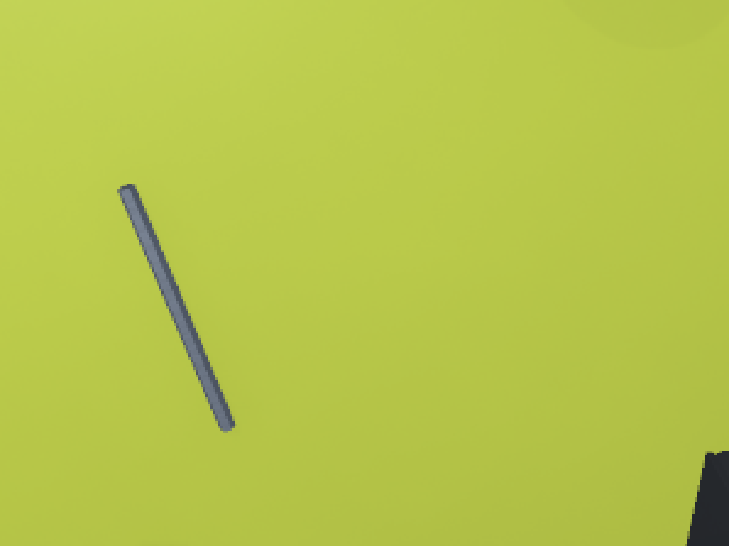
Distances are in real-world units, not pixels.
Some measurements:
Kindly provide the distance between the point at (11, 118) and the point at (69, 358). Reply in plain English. approx 5.1 centimeters
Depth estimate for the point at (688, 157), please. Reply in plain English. Depth: 19.3 centimeters.
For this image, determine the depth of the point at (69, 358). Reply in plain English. That's 20.0 centimeters.
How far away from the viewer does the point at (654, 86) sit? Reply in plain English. Looks like 18.6 centimeters.
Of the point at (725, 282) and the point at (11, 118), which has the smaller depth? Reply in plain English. Looks like the point at (11, 118).
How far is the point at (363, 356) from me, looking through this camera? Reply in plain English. Looks like 20.6 centimeters.
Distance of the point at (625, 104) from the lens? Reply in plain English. It's about 18.7 centimeters away.
